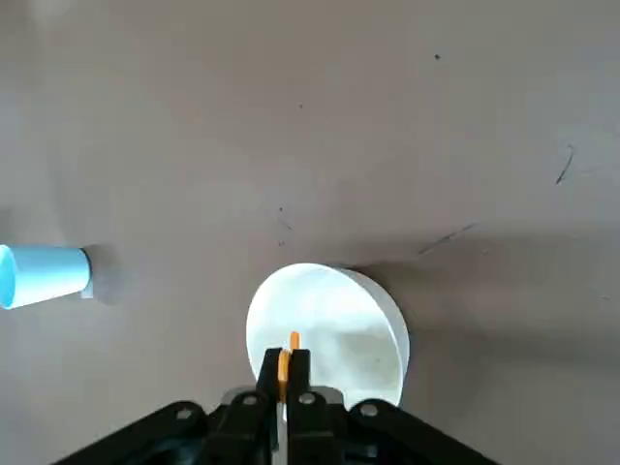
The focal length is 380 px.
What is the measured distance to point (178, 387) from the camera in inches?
15.91

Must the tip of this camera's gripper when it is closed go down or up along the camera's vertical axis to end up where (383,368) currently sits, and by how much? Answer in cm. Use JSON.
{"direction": "down", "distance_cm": 3.6}

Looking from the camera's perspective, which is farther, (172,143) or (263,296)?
(172,143)

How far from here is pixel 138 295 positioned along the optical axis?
0.433 m

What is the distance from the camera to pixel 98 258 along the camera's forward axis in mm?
476

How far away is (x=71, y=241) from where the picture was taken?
513 millimetres

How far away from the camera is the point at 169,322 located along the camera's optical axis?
40.4cm

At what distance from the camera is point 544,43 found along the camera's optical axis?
0.200 metres

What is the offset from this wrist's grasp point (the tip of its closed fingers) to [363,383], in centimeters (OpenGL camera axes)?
(4.5, -4.9, -10.3)

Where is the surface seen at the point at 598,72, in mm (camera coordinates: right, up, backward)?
(145, 82, -189)

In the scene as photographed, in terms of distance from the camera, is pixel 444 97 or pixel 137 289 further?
pixel 137 289

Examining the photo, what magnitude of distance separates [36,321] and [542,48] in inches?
28.88

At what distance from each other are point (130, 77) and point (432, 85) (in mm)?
334

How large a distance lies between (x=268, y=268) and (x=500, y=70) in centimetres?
21.7

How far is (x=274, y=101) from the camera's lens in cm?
30.2

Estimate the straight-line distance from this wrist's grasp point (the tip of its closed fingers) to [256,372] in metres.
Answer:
0.128

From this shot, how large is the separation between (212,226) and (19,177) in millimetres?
445

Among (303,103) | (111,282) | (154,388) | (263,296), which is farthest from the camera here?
(111,282)

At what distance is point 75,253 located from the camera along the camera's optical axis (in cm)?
47.9

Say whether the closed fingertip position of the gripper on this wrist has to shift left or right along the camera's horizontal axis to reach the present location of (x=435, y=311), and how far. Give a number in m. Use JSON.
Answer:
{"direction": "right", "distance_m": 0.089}

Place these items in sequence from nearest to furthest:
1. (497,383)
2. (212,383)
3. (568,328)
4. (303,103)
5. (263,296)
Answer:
1. (568,328)
2. (497,383)
3. (263,296)
4. (303,103)
5. (212,383)

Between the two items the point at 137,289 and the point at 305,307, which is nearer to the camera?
the point at 305,307

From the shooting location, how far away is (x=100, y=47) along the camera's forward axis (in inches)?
17.16

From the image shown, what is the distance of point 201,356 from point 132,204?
18.7 centimetres

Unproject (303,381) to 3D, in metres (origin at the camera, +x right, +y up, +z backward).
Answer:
(-0.002, -0.048, -0.122)

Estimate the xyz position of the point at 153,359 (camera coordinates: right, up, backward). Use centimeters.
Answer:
(-18.0, -14.4, -42.6)

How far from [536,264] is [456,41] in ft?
0.458
